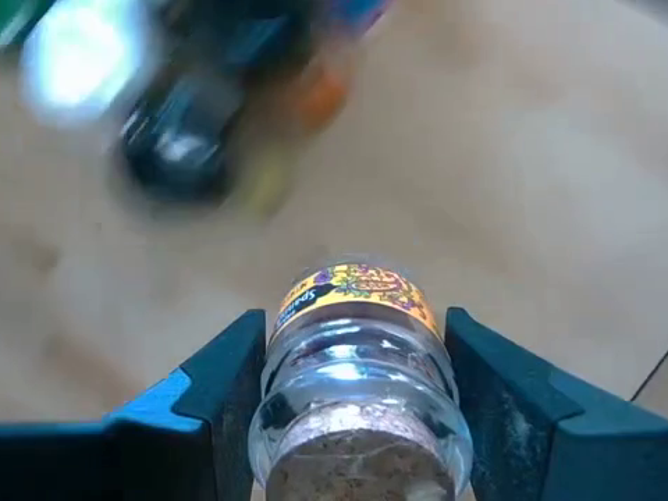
What's the distance between the jar at pixel (354,365) and the spot at (375,429)?
12 mm.
does the camera sit more than 200 mm from the spot at (355,188)
Reply YES or NO.
YES.
For this image, determine the depth of the jar at pixel (354,365).
72 mm.
How much distance separates the camera from the spot at (166,273)?
324 mm.
The spot at (664,153) from the spot at (650,308), distance?
79 mm.
depth of the spot at (532,150)
246 mm.
